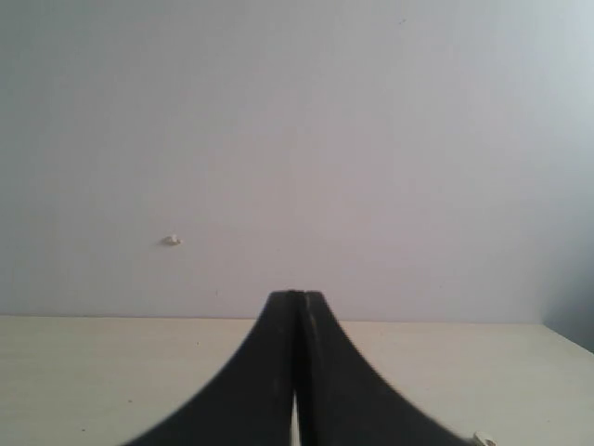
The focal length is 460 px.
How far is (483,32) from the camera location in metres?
0.673

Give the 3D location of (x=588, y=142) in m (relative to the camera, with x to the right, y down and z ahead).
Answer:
(0.486, -0.099, 0.765)

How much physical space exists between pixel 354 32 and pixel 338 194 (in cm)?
23.2

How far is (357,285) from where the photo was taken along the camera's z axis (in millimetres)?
754

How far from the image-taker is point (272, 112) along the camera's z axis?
644 millimetres

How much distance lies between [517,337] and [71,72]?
805 millimetres

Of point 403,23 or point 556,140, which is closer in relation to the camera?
point 403,23

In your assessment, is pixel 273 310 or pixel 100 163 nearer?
pixel 273 310

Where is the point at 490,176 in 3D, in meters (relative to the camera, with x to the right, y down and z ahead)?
(0.317, -0.043, 0.746)

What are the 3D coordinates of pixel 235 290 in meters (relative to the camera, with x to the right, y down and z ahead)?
(-0.093, 0.137, 0.711)

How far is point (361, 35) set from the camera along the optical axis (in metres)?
0.638

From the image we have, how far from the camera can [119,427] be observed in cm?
46.7

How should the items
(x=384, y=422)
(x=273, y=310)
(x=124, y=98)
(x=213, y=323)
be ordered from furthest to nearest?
(x=213, y=323)
(x=124, y=98)
(x=273, y=310)
(x=384, y=422)

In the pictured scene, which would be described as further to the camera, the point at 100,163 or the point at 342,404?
the point at 100,163

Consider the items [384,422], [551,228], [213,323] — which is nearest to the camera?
[384,422]

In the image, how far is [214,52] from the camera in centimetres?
60.5

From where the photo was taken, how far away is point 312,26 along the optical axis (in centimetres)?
62.1

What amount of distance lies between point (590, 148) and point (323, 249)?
0.479 m

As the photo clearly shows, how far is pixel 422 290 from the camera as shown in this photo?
0.783 meters

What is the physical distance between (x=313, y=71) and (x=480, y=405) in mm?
483

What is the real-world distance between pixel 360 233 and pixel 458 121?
0.228 metres

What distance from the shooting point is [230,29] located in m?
0.601

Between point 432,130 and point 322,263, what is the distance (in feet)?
0.875
